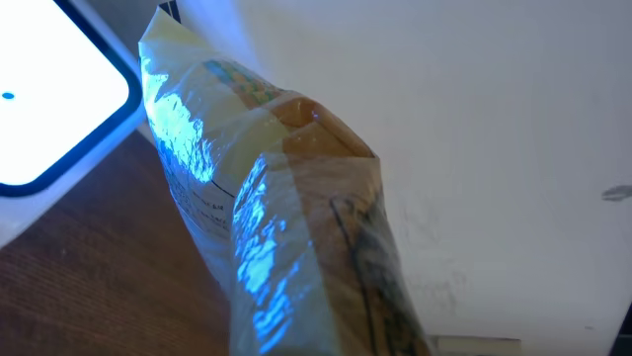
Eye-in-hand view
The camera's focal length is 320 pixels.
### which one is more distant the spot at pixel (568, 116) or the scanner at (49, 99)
The spot at pixel (568, 116).

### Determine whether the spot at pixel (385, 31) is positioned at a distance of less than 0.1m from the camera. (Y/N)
N.

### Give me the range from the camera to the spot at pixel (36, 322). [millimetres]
About 195mm.

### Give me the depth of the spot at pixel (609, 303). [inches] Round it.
About 14in.

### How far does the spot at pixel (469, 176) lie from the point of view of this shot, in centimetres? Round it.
About 25cm.

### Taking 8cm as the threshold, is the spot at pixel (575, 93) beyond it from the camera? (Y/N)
Y.

